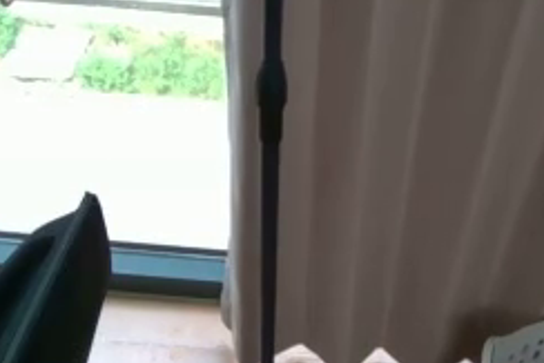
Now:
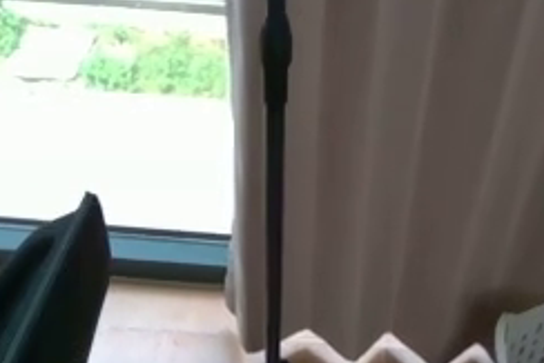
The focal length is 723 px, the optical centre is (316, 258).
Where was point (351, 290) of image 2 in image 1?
[344, 305]
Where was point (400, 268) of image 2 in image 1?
[391, 276]
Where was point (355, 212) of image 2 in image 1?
[346, 221]
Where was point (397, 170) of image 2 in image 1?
[389, 180]
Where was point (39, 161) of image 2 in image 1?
[34, 160]
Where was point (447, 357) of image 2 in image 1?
out of view
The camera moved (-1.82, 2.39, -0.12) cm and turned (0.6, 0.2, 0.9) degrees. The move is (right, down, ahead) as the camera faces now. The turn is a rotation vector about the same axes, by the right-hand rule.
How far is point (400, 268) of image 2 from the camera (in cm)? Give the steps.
In image 1: (391, 276)
Lens distortion: small
Without the rotation = (391, 276) rotated by (-0.6, -0.2, -0.9) degrees = (389, 282)
Disparity in y = 282 - 268 = 14 px
Pixels from centre = 282 - 258 = 24 px
Depth = (focal length * move down - pixels from centre * move ahead) / disparity = (723 * 2.39 - 24 * (-0.12)) / 14 = (1727.97 - (-2.88)) / 14 = 1730.85 / 14 = 123.6 cm
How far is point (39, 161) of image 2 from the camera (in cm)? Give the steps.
In image 1: (34, 160)
Lens distortion: small
Without the rotation = (34, 160) rotated by (-0.6, -0.2, -0.9) degrees = (30, 172)
Disparity in y = 172 - 161 = 11 px
Pixels from centre = 172 - 258 = -86 px
Depth = (focal length * move down - pixels from centre * move ahead) / disparity = (723 * 2.39 - (-86) * (-0.12)) / 11 = (1727.97 - 10.32) / 11 = 1717.65 / 11 = 156.2 cm
